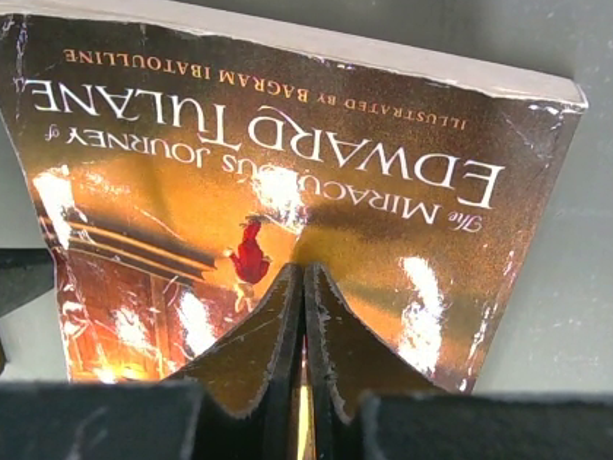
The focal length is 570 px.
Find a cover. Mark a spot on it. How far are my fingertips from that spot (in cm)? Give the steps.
Where the fingertips would meet: at (304, 274), depth ≈ 14.9 cm
Cover: at (194, 161), depth ≈ 13.6 cm
Ahead = object depth - fingertip depth = 13.6 - 14.9 = -1.3 cm
Right of the fingertips ≈ -2.6 cm
Down from the fingertips ≈ -2.8 cm
Distance = √(ahead² + right² + down²) = √((-1.3)² + (-2.6)² + (-2.8)²) = 4.0 cm
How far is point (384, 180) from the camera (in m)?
0.126
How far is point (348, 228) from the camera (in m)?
0.136
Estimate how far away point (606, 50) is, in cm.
11.4
